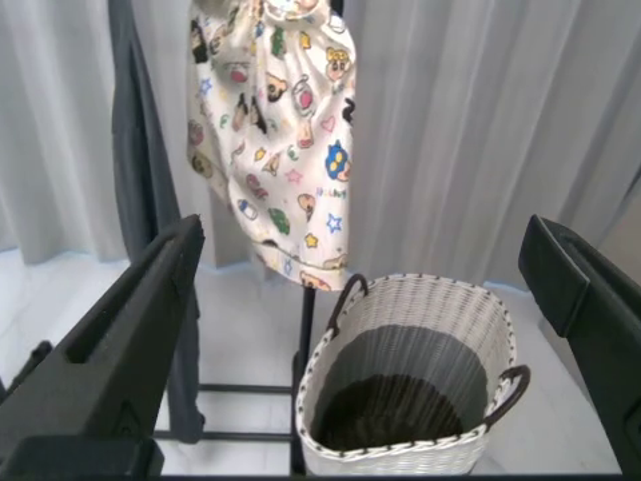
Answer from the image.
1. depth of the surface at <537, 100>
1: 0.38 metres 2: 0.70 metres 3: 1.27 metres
3
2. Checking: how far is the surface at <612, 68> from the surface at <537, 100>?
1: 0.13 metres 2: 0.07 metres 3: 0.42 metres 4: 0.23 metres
4
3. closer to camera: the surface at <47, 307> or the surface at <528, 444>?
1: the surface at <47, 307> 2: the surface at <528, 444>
2
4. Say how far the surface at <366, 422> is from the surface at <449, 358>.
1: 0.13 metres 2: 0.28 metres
2
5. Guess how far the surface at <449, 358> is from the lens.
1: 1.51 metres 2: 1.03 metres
2
